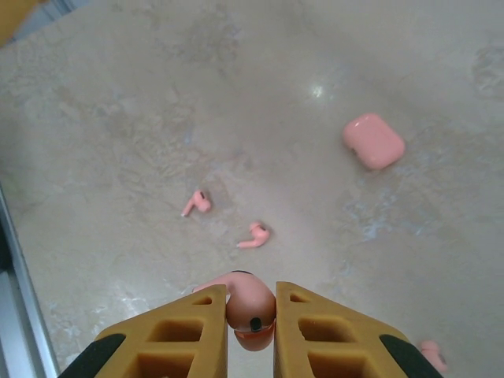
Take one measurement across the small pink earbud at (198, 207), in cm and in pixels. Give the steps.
Actual span ≈ 2.0 cm
Opposite edges: (189, 201), (205, 212)
Span in pixels = √((205 - 189)² + (212 - 201)²) = 19 px
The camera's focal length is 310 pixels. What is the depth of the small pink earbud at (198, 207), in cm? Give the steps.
Depth = focal length · actual span / span in pixels = 310 · 2.0 / 19 = 32.6 cm
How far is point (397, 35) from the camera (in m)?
0.388
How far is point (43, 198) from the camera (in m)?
0.353
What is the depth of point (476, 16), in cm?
38.5
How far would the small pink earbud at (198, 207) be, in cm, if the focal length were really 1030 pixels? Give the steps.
Depth = focal length · actual span / span in pixels = 1030 · 2.0 / 19 = 108.4 cm
